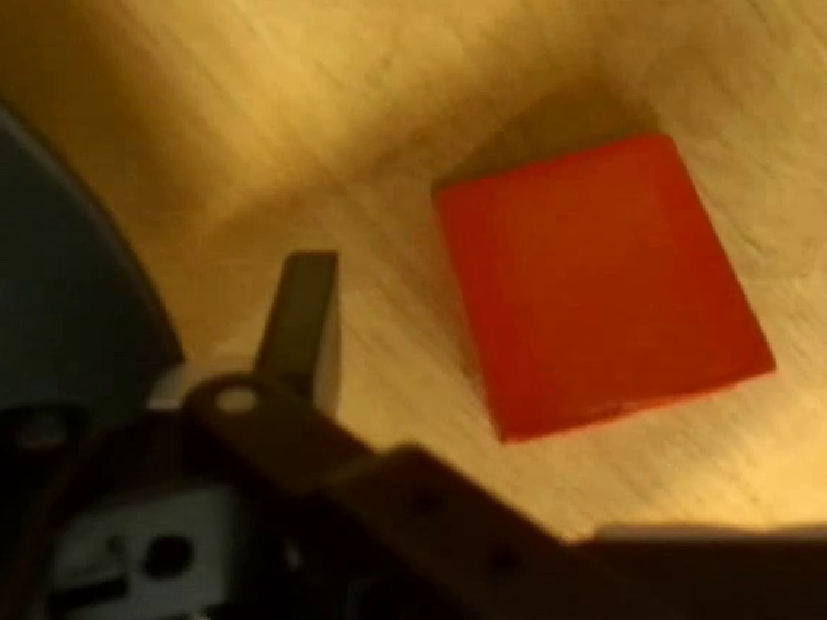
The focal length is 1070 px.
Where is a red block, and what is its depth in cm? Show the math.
Position in the image: (610, 323)
Edge pixels: (468, 319), (722, 250)
Apparent size = √((722 - 468)² + (319 - 250)²) = 263 px
Actual size ≈ 3.9 cm
Distance from the camera = focal length · actual size / apparent size = 1070 · 3.9 / 263 = 15.9 cm
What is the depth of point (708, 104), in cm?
17.5
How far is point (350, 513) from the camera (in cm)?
8.8
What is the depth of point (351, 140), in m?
0.17
